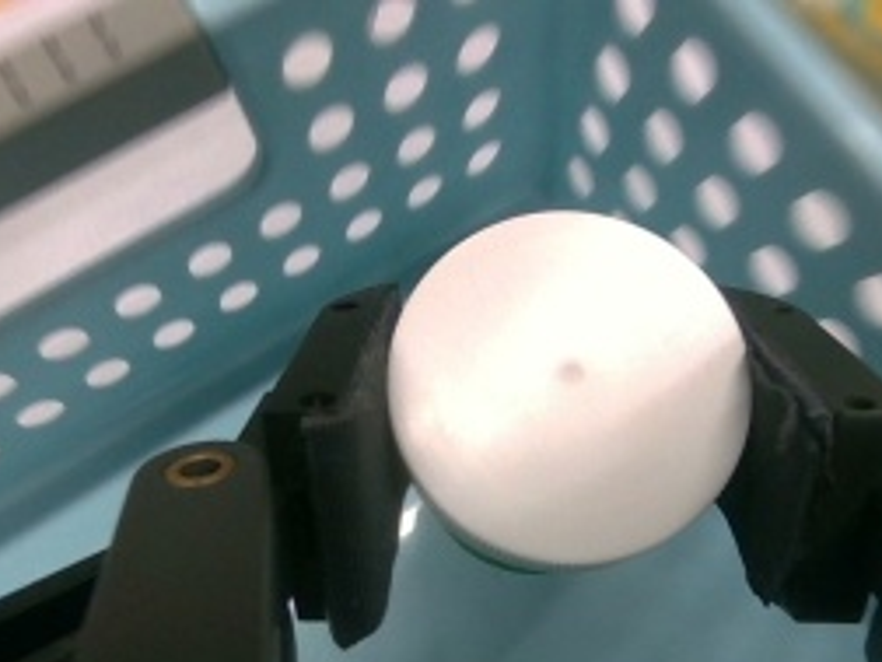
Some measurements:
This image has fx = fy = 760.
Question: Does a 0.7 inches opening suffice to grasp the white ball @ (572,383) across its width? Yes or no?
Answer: no

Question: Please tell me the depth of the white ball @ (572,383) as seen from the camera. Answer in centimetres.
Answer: ~8.2 centimetres

